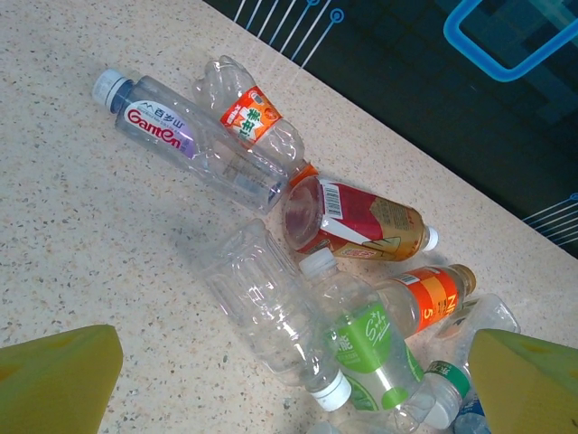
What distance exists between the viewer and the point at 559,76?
0.45 m

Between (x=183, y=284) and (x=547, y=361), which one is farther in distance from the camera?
(x=183, y=284)

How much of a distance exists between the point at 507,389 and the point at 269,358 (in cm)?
20.6

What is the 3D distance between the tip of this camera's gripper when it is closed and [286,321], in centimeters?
16.8

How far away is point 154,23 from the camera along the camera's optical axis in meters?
0.40

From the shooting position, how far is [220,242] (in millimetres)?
252

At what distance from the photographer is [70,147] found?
11.46 inches

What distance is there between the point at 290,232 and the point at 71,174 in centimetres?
19.6

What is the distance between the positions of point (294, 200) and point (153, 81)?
0.545 feet

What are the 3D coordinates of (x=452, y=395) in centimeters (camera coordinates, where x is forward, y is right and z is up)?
(31.8, 14.9, -16.4)

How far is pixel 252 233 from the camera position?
0.26m

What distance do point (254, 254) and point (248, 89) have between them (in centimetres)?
17.7

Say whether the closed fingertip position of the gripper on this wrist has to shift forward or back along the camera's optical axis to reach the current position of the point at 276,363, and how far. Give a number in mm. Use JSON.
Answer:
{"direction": "forward", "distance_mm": 167}

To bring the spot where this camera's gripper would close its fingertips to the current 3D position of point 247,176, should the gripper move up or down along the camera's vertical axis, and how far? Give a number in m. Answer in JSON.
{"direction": "up", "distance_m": 0.069}

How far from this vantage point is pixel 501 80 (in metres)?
0.47

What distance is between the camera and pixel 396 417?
27.5cm

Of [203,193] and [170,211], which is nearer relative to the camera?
[170,211]

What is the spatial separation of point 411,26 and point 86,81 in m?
0.38

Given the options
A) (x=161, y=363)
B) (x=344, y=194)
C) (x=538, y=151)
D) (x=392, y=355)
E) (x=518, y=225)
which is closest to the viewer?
(x=161, y=363)

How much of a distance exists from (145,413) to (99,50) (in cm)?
33.3

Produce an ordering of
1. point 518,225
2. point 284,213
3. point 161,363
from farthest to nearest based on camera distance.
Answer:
point 518,225
point 284,213
point 161,363

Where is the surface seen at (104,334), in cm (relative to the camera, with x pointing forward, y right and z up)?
(8.8, -4.6, -3.0)

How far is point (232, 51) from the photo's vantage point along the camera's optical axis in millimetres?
446

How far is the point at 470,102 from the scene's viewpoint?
1.637 ft

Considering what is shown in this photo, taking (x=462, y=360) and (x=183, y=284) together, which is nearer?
(x=183, y=284)

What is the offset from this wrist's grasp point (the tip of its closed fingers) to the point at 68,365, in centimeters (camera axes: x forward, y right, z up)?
(-1.8, -4.9, 0.2)

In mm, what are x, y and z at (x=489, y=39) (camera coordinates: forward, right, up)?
(430, 249, 219)
